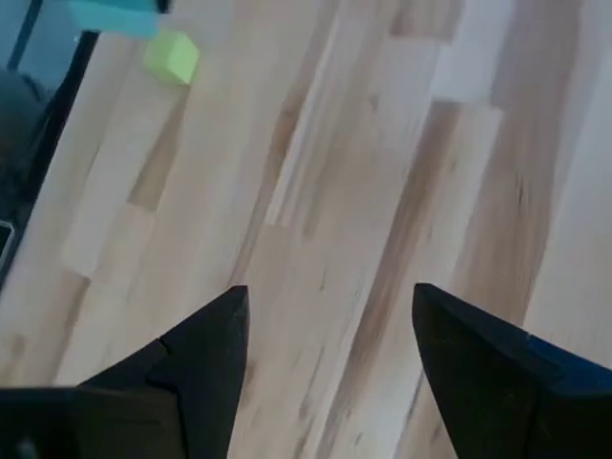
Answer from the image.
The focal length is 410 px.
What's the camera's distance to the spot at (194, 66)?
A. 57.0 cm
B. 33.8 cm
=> B
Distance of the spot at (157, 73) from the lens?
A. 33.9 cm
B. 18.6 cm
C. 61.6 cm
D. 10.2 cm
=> A
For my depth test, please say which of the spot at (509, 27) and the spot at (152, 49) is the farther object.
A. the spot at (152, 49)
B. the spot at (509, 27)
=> A
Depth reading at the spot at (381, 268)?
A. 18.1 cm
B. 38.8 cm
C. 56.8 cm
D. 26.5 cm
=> D
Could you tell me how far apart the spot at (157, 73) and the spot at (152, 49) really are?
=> 2.0 cm.
